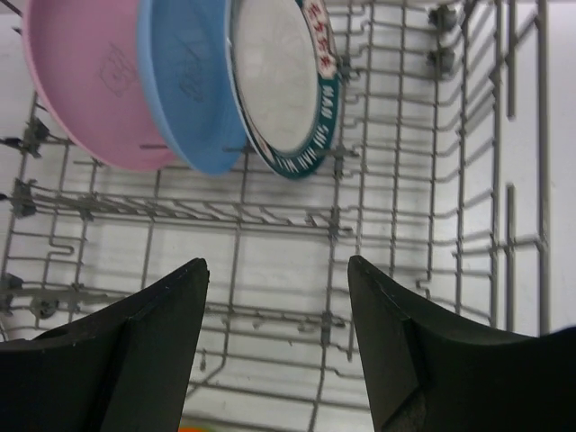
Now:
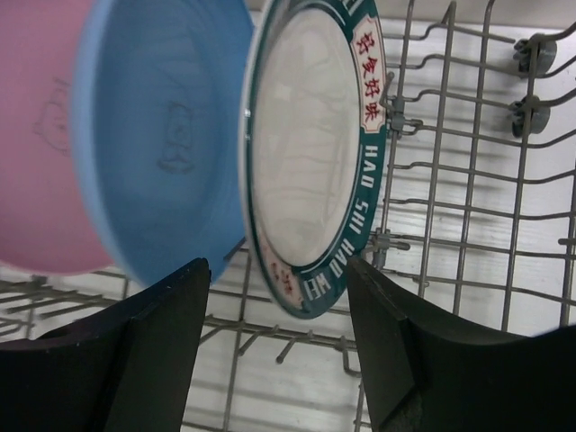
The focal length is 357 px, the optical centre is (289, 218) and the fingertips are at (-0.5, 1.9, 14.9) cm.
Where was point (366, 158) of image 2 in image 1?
[325, 96]
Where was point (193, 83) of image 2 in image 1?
[198, 38]
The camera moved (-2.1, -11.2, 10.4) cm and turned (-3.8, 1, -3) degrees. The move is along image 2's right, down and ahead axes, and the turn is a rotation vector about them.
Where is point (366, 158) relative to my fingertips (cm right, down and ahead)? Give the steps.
In image 1: (325, 96)
Lens distortion: small
Corrected for the turn = (325, 96) rotated by (3.8, -1, 3) degrees = (327, 71)
Shift in y = 71 − 158 = -87 px
Pixels from centre = 71 − 218 = -147 px
Depth = (focal length × move down − pixels from centre × move ahead) / shift = (357 × (-11.2) − (-147) × 10.4) / (-87) = (-3998.4 − (-1528.8)) / (-87) = -2469.6 / (-87) = 28.4 cm
Right of the camera = (x − centre x) × depth / focal length = (366 − 289) × 28.4 / 357 = 6.1 cm
Down from the camera = (y − centre y) × depth / focal length = (158 − 218) × 28.4 / 357 = -4.8 cm
From the fingertips = (right, down, depth) − fingertips = (6.1, -4.8, 28.4) − (-0.5, 1.9, 14.9) = (6.6, -6.7, 13.5) cm
Is that point where the fingertips would close? no
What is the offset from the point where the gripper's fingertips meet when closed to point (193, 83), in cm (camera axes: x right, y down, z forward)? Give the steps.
In image 1: (198, 38)
Lens distortion: small
Corrected for the turn = (198, 38) rotated by (3.8, -1, 3) degrees = (198, 1)
Shift in y = 1 − 83 = -82 px
Pixels from centre = 1 − 218 = -217 px
Depth = (focal length × move down − pixels from centre × move ahead) / shift = (357 × (-11.2) − (-217) × 10.4) / (-82) = (-3998.4 − (-2256.8)) / (-82) = -1741.6 / (-82) = 21.2 cm
Right of the camera = (x − centre x) × depth / focal length = (193 − 289) × 21.2 / 357 = -5.7 cm
Down from the camera = (y − centre y) × depth / focal length = (83 − 218) × 21.2 / 357 = -8.0 cm
From the fingertips = (right, down, depth) − fingertips = (-5.7, -8.0, 21.2) − (-0.5, 1.9, 14.9) = (-5.2, -9.9, 6.3) cm
Is that point where the fingertips would close? no
